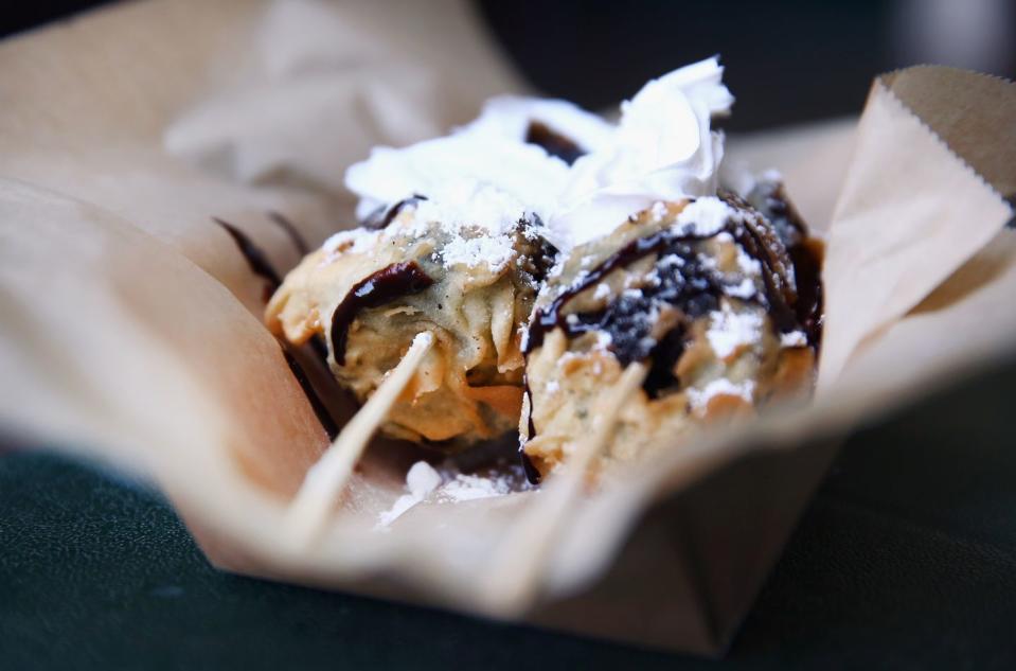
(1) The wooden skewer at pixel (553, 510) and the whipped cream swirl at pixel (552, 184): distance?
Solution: Roughly 10.1 cm.
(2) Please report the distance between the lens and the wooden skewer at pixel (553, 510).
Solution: Roughly 21.4 cm.
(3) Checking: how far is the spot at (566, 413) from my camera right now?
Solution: Roughly 25.6 cm.
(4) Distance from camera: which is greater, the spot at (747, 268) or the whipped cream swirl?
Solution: The whipped cream swirl.
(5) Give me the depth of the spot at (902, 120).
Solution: Roughly 27.4 cm.
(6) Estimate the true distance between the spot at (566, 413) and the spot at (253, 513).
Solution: Roughly 5.7 cm.
